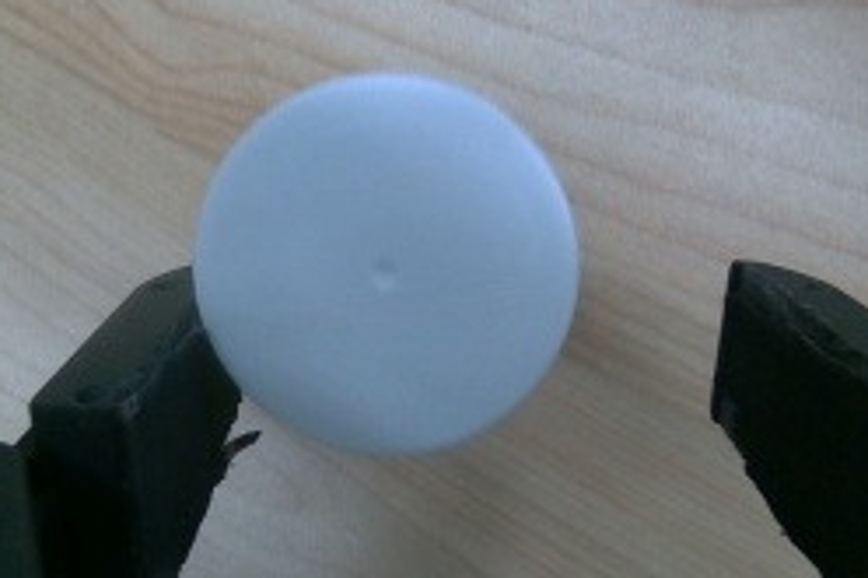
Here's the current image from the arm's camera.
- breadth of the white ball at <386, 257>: 3.9 centimeters
